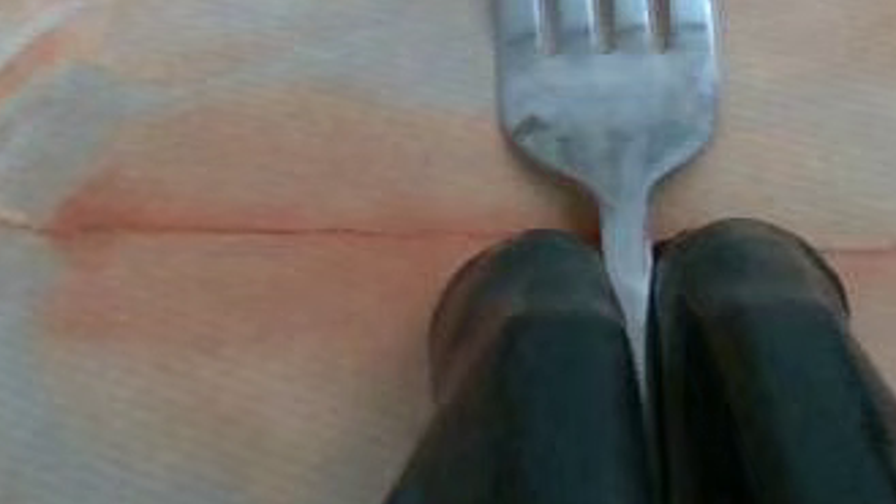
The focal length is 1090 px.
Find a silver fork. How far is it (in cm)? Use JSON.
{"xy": [605, 102], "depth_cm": 12.3}
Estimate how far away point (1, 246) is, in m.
0.12
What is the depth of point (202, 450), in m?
0.10
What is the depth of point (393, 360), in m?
0.11
